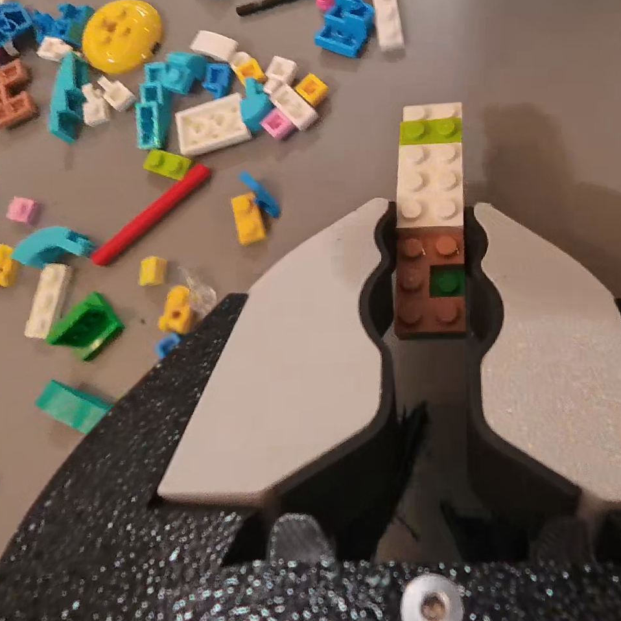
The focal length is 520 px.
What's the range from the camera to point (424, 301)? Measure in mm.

115 mm

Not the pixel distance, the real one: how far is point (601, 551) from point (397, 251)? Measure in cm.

7.5 cm

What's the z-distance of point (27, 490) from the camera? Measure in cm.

19.0 cm

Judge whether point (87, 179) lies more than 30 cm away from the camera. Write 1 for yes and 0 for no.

0

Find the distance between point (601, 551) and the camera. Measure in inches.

2.4 in

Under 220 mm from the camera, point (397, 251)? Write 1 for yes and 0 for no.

1

